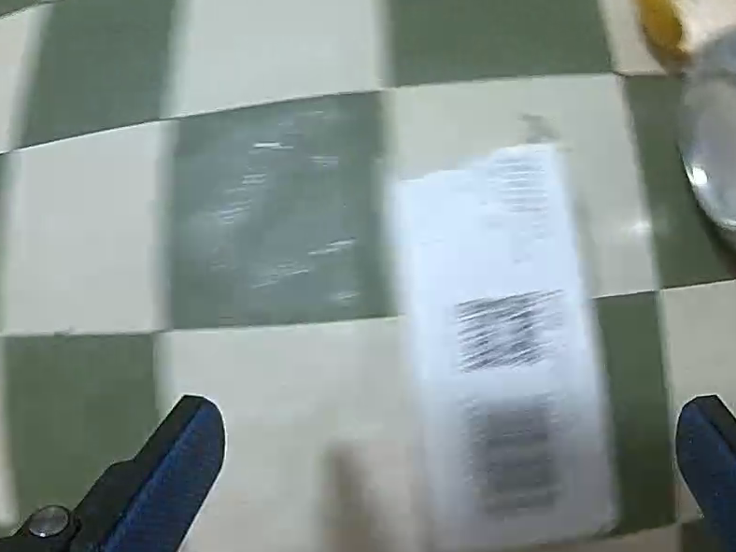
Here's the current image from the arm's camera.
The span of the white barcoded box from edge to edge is 42 millimeters.
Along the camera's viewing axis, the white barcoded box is 126 millimeters out.
